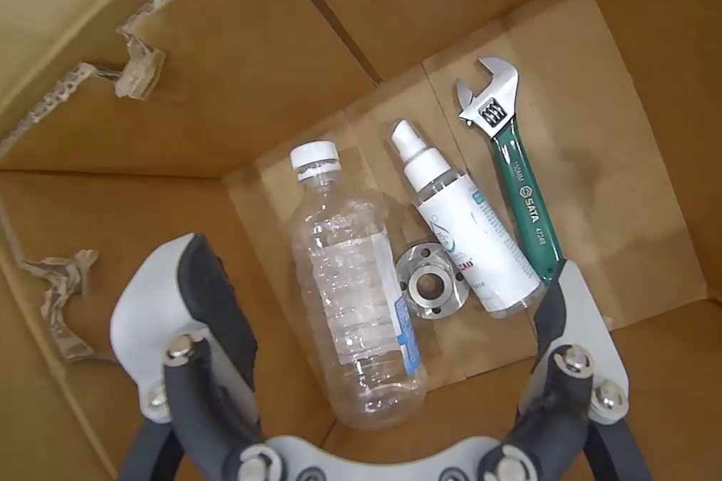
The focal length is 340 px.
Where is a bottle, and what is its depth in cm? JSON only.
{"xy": [450, 204], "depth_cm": 20.3}
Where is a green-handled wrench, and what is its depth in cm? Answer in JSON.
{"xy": [491, 110], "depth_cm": 21.3}
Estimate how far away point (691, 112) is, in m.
0.163
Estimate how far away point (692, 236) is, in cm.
20.7
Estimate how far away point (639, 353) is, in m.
0.192
